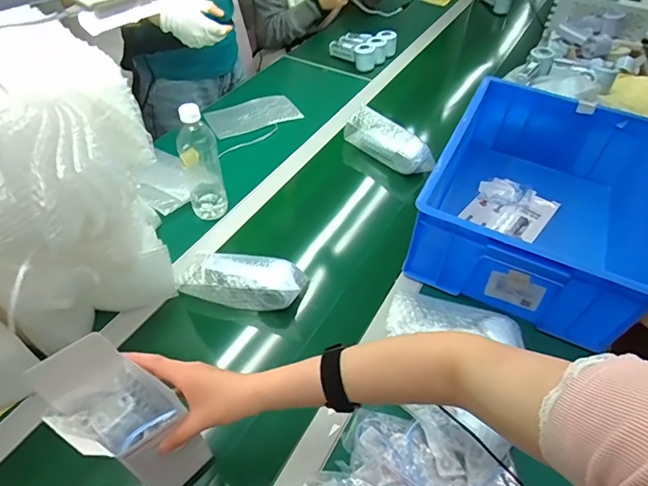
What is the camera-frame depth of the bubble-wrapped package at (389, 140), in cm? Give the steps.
Edge pixels: (348, 119), (432, 169)
True size across the line of sight ≈ 21.6 cm
Size in pixels = √((432 - 348)² + (169 - 119)²) = 98 px
Focal length ≈ 440 px
Depth = focal length × true size / size in pixels = 440 × 21.6 / 98 = 97.0 cm
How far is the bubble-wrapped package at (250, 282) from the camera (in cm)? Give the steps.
Edge pixels: (180, 276), (305, 288)
True size across the line of sight ≈ 20.6 cm
Size in pixels = √((305 - 180)² + (288 - 276)²) = 126 px
Depth = focal length × true size / size in pixels = 440 × 20.6 / 126 = 71.9 cm
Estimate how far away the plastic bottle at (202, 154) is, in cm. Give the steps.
Edge pixels: (186, 103), (215, 220)
True size across the line of sight ≈ 21.5 cm
Size in pixels = √((215 - 186)² + (220 - 103)²) = 121 px
Depth = focal length × true size / size in pixels = 440 × 21.5 / 121 = 78.2 cm
